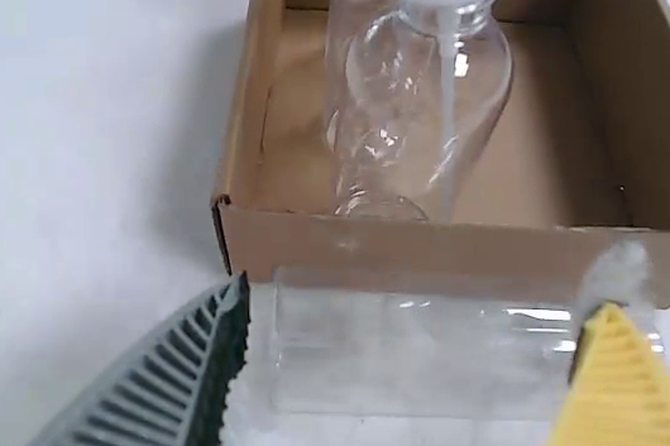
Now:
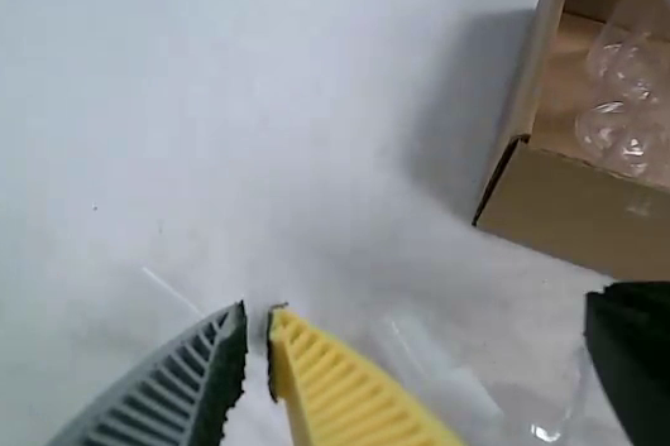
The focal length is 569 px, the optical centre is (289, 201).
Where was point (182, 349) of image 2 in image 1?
on the gripper
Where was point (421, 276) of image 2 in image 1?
hidden
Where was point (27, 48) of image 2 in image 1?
out of view
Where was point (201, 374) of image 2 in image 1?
on the gripper
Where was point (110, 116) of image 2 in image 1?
out of view
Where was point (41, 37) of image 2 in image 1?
out of view
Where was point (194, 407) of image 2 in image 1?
on the gripper
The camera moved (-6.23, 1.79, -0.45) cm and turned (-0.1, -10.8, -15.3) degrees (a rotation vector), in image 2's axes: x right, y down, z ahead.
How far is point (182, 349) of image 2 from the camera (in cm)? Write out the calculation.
Same point in image 1: it moves with the camera, so can't triangulate
Depth by eye: about 10.9 cm
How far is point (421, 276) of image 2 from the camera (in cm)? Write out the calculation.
Same point in image 1: hidden, so can't triangulate
Depth by eye: about 21.5 cm
